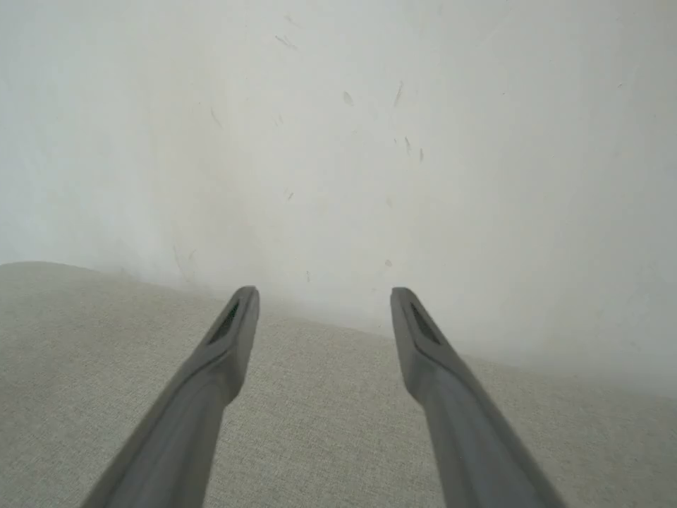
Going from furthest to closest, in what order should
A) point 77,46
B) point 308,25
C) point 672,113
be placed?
1. point 77,46
2. point 308,25
3. point 672,113

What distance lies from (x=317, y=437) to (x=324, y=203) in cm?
30.8

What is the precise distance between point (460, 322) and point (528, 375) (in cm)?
13.2

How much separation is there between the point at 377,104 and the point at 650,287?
371 millimetres

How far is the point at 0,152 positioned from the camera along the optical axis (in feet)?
2.24

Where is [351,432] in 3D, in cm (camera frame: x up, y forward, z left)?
(-13.6, 26.4, -0.9)

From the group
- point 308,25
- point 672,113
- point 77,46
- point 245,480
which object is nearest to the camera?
point 245,480

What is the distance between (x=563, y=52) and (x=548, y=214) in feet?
0.54

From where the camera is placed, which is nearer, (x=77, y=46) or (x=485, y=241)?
(x=485, y=241)

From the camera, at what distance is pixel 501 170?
396mm

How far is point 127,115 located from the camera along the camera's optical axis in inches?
21.31

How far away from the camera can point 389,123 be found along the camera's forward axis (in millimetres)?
416

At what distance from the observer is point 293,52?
1.386 ft

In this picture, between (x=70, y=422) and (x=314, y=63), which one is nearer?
(x=70, y=422)

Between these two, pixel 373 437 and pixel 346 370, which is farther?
pixel 346 370

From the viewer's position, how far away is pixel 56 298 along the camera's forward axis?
42.6cm

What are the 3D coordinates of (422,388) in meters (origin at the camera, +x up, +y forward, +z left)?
(-0.032, 0.084, -0.020)

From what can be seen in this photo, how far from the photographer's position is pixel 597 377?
447mm

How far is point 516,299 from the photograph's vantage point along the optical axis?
0.45 metres

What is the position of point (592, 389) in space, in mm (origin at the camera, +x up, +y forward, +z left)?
(-133, 343, -249)

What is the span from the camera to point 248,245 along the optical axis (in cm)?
55.8

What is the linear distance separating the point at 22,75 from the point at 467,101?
75.3cm
